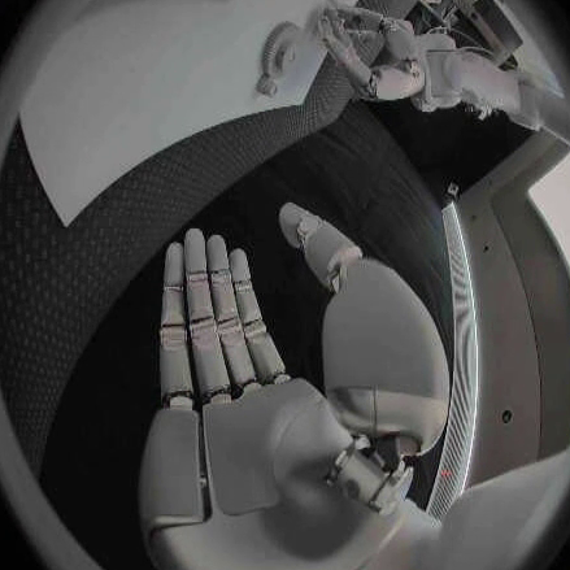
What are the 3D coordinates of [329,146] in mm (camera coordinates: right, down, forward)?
(339, -869, 1161)

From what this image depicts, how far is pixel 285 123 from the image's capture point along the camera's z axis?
29.9 cm

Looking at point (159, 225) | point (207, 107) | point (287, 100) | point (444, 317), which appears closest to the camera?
point (207, 107)

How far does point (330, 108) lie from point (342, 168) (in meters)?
0.788

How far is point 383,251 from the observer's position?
102.1 centimetres

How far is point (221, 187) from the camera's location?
269 millimetres

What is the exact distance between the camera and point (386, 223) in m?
1.123

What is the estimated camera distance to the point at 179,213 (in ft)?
0.693

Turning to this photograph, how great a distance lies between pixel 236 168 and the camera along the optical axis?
27.1cm

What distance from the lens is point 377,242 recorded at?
3.350 ft

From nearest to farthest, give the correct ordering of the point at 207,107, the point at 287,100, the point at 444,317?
the point at 207,107 → the point at 287,100 → the point at 444,317

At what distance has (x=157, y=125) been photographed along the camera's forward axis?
0.318ft

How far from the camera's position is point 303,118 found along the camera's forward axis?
34.8 centimetres

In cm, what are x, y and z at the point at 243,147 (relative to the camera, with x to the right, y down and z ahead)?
(-6.9, -17.8, 24.3)

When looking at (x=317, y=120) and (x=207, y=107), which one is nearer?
(x=207, y=107)

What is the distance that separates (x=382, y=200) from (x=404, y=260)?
1.412 feet

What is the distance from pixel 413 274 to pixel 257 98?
53.66 inches

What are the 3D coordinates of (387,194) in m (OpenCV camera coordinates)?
(0.877, -0.623, 1.252)

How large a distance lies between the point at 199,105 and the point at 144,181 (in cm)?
7.8

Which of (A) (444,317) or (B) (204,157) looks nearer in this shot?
(B) (204,157)

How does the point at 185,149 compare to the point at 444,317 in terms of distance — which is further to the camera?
the point at 444,317

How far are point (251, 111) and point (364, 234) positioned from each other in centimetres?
97.3

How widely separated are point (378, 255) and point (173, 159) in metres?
1.090
